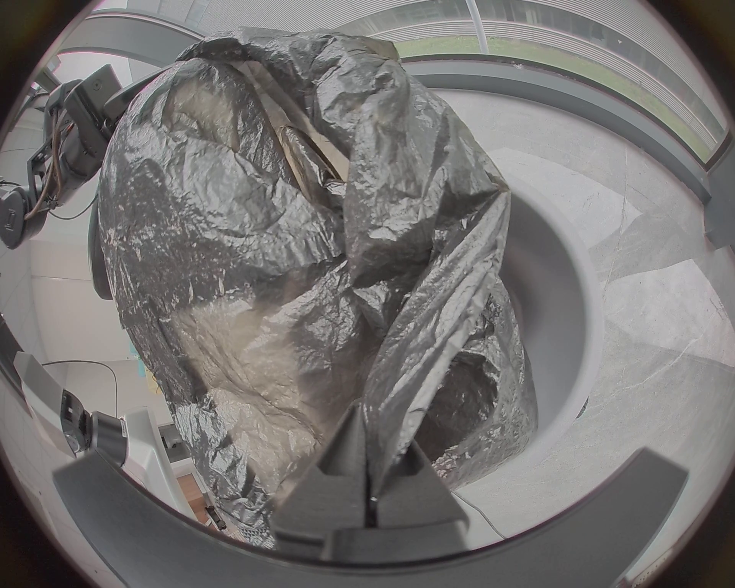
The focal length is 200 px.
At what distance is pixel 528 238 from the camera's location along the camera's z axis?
0.245 metres
